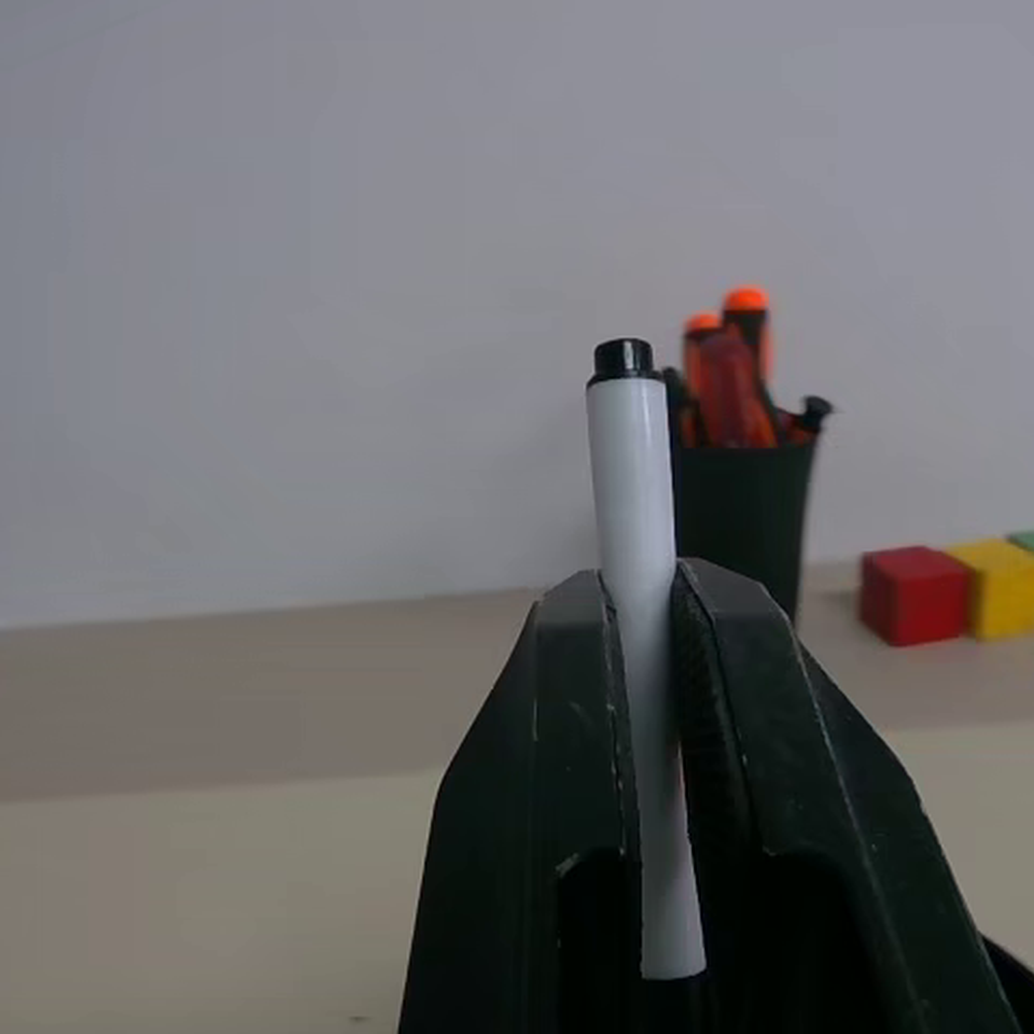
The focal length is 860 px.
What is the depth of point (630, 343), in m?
0.10
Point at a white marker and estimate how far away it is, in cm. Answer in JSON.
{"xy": [630, 561], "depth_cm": 9.4}
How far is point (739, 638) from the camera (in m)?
0.07
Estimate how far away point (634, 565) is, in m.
0.09
